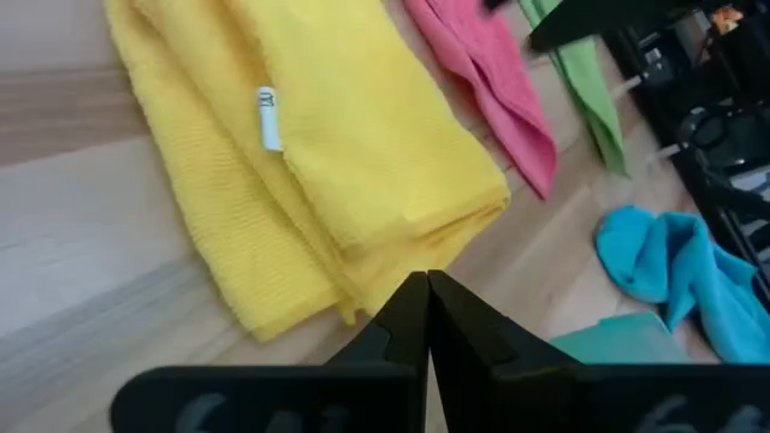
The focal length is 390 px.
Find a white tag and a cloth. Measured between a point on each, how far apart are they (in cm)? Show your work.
White tag: pixel (266, 94), depth ≈ 12.6 cm
Cloth: pixel (671, 270), depth ≈ 34.6 cm
Difference across the image ≈ 30.6 cm
Depth difference = 34.6 − 12.6 = 22.0 cm
Straight-line distance = √(difference across the image² + depth difference²) = √(30.6² + 22.0²) = 37.7 cm
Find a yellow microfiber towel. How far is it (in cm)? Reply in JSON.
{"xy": [327, 215], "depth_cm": 12.4}
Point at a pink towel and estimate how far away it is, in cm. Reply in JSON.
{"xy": [469, 37], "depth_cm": 27.7}
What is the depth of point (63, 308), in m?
0.11
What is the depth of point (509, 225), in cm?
24.8
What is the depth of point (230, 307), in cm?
13.0
